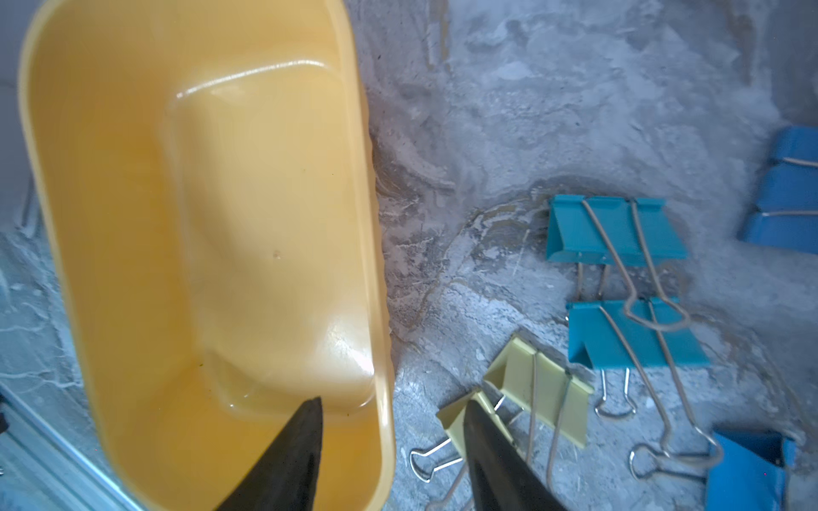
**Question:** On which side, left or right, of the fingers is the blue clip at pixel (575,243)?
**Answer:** Right

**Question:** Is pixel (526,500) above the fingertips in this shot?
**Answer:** No

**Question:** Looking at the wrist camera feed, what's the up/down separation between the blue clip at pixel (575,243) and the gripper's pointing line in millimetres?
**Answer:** Up by 30 millimetres

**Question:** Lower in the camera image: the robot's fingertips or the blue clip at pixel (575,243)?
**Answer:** The robot's fingertips

